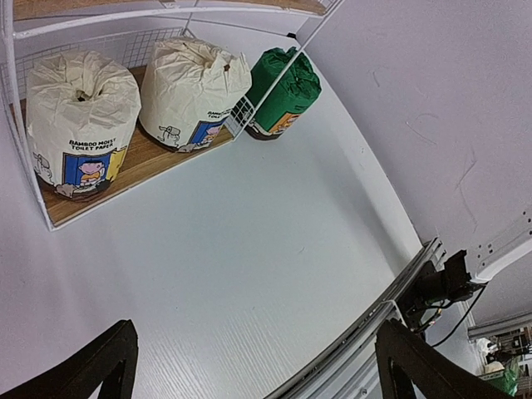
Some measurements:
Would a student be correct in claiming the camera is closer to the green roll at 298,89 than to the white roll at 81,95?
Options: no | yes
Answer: no
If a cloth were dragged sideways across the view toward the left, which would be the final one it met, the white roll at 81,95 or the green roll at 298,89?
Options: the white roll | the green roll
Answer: the white roll
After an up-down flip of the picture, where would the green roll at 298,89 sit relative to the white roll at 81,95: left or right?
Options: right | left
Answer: right
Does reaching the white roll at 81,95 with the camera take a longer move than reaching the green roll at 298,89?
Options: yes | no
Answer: no
